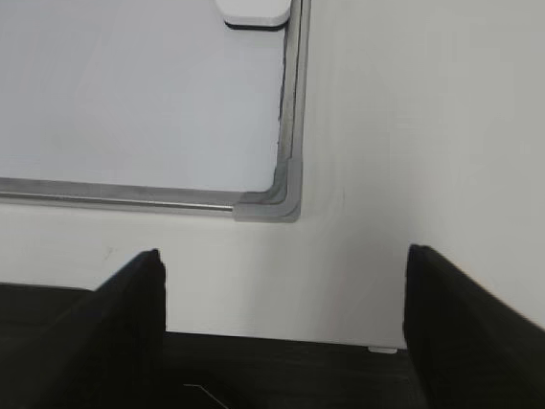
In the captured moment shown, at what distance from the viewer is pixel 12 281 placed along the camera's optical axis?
0.337 meters

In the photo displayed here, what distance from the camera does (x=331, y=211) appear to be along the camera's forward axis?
341mm

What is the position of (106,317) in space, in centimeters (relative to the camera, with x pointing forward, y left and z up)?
(8.7, 3.0, -2.0)

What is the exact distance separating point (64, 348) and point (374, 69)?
0.347 meters

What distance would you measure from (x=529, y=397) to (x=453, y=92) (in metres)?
0.339

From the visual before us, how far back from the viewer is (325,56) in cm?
38.3

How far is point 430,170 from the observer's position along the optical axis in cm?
34.7

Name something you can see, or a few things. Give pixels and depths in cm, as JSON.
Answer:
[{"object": "table", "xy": [438, 113], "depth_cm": 36.2}]

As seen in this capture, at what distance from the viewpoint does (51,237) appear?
0.345 meters

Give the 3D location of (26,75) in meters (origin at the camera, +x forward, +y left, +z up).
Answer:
(0.384, 0.198, 0.105)

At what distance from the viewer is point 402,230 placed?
33.4cm

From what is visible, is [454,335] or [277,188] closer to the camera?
[454,335]

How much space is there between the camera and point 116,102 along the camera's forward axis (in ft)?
1.220

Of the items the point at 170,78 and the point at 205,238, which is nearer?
the point at 205,238

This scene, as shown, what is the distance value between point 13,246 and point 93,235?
0.056 meters

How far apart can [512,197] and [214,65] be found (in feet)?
0.818

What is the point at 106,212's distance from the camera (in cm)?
34.9
